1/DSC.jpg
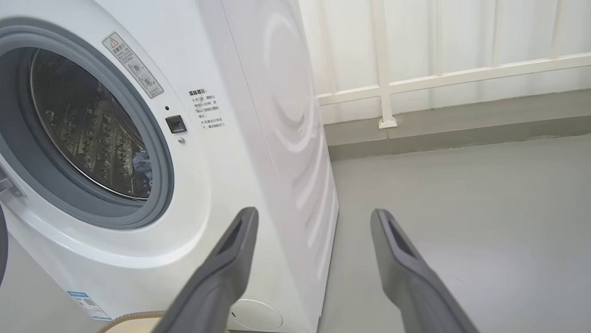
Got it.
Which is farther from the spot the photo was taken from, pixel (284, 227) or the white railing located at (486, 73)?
The white railing located at (486, 73).
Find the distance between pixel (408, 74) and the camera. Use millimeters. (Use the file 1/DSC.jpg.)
1036 mm.
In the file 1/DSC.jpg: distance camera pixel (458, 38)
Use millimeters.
948 mm.
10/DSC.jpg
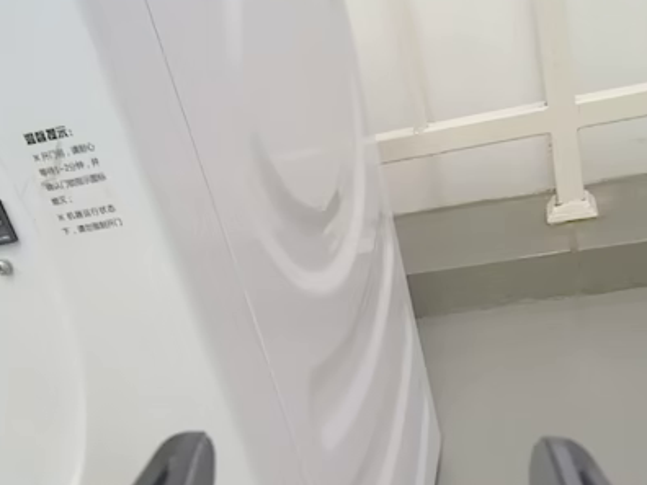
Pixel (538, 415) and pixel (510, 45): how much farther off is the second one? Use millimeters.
191 mm.
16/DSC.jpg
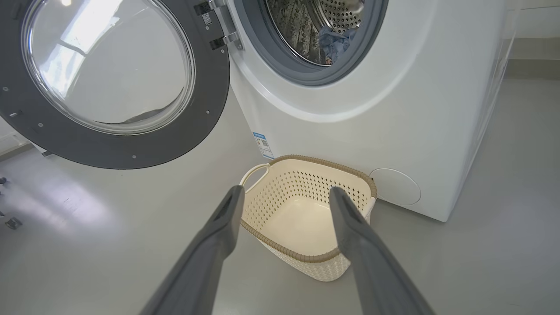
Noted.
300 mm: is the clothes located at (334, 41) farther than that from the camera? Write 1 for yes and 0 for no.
1
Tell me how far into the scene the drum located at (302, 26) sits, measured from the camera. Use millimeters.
532 mm.
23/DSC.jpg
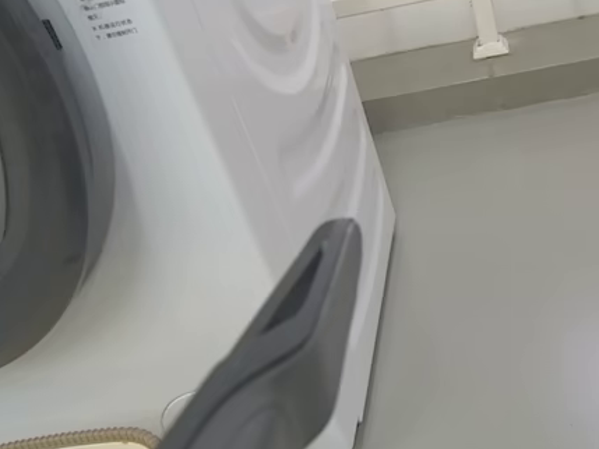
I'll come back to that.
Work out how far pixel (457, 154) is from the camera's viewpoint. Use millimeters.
1143 mm.
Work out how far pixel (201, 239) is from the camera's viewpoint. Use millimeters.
553 mm.
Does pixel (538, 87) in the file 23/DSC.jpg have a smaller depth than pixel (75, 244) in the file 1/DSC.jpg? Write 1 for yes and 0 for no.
0
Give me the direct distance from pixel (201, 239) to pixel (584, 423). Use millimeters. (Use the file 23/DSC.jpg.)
379 mm.
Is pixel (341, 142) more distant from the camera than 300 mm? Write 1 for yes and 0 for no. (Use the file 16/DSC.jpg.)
1
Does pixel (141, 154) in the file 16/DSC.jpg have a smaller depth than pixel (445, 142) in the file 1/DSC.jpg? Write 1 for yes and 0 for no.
1
